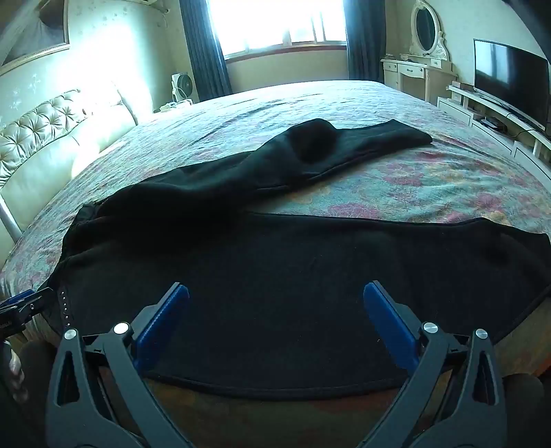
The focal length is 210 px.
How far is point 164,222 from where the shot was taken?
29.2cm

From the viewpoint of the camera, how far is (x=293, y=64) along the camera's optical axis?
239.0 centimetres

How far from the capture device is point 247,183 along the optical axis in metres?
0.301

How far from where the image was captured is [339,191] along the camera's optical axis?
29.1cm

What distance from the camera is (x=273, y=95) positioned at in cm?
104.6

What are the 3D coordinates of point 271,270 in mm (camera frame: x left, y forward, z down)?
(7, 205, 48)

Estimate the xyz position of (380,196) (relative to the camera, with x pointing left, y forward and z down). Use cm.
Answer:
(-13.9, 26.9, -3.5)

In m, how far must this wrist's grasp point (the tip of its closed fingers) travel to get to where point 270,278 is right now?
0.073

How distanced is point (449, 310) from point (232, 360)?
0.191 metres

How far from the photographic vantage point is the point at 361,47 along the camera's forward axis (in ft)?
6.645

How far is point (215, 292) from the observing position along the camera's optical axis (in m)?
0.194

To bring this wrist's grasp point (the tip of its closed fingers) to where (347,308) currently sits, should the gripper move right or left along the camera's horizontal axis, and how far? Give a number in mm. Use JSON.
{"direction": "right", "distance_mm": 56}

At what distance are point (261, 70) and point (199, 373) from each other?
10.617ft

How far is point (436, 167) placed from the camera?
1.005 feet

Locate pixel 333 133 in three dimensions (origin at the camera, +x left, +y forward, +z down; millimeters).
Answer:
(-123, 448, -201)

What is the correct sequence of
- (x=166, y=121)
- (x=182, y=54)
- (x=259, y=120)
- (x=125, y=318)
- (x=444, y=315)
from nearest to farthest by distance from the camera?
(x=444, y=315) → (x=125, y=318) → (x=259, y=120) → (x=166, y=121) → (x=182, y=54)

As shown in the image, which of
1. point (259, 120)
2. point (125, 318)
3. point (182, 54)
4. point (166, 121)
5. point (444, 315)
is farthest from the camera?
point (182, 54)

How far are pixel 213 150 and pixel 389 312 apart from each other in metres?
0.535

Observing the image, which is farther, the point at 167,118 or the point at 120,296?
the point at 167,118

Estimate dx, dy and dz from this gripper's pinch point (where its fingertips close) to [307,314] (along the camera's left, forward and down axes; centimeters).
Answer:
(-2.2, 3.5, 4.0)

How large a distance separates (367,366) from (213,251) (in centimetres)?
19.7

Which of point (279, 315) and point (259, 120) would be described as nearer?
point (279, 315)

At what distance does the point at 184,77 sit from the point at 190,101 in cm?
59.1

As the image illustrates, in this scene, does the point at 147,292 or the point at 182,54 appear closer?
the point at 147,292

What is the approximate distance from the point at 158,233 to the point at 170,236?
2.9 cm

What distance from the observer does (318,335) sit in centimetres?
14.9

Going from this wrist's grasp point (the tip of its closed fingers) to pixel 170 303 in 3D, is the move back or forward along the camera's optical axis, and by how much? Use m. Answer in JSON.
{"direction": "back", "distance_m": 0.042}
